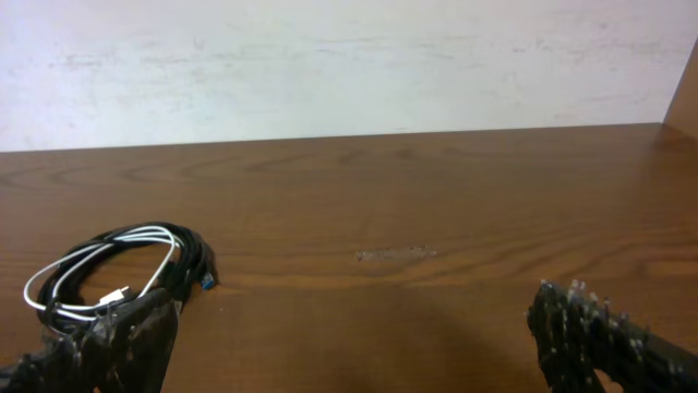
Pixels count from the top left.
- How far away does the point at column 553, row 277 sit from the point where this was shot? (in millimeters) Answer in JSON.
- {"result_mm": 322}
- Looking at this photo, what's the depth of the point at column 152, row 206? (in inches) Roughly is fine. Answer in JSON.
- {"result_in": 18}
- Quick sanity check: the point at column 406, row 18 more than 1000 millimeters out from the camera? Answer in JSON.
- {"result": false}
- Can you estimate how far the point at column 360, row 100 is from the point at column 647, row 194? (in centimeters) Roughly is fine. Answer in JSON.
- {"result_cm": 40}
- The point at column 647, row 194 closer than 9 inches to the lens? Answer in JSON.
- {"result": false}
